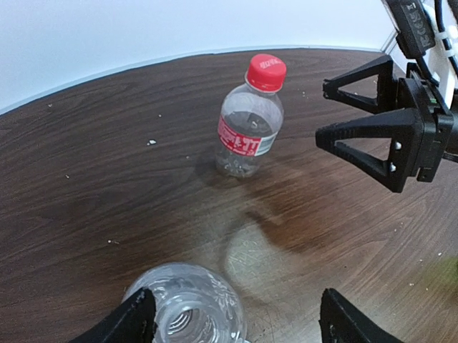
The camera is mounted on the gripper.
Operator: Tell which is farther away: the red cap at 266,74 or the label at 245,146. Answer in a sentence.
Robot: Given the red cap at 266,74 and the label at 245,146, the farther one from the lens is the label.
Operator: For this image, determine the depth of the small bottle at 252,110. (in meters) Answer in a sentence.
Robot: Seen from the camera, the small bottle at 252,110 lies at a depth of 0.204 meters.
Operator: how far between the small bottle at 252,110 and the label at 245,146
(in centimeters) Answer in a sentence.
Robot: The distance from the small bottle at 252,110 to the label at 245,146 is 3.9 centimeters.
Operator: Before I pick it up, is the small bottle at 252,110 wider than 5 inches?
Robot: Nope
